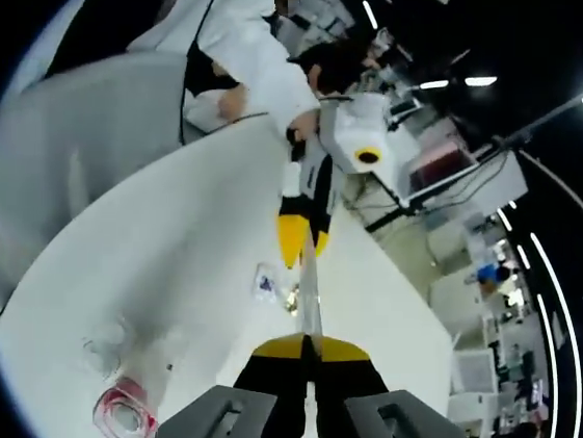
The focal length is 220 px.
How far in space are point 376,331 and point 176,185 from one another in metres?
0.518

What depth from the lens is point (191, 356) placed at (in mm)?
220

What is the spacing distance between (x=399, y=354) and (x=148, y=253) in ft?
1.977

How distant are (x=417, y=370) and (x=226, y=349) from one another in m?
0.571

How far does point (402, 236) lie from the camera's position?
2.638 meters

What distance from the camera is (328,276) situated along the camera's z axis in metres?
0.440

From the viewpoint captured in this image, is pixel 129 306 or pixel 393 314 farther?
pixel 393 314

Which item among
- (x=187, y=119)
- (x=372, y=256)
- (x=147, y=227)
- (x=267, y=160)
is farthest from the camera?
(x=187, y=119)

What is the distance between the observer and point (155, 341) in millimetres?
203

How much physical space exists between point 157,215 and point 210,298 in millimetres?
145

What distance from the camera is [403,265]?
230.5 centimetres

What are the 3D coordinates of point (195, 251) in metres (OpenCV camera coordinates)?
(-0.142, 0.045, 0.302)

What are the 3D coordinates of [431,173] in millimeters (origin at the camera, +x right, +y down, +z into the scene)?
(419, -147, 559)

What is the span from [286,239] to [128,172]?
30.5cm

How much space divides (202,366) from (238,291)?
12.6 cm

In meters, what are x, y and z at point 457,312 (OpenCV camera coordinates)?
(1.843, 1.030, 1.774)

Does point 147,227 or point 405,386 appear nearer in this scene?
point 147,227

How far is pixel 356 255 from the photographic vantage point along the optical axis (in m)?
0.533

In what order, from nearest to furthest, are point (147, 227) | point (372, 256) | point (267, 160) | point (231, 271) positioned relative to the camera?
point (147, 227) < point (231, 271) < point (267, 160) < point (372, 256)

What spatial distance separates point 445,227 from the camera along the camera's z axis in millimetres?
2954

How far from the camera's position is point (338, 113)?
0.682 feet

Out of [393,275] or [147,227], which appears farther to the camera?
[393,275]

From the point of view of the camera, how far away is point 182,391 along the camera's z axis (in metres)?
0.185
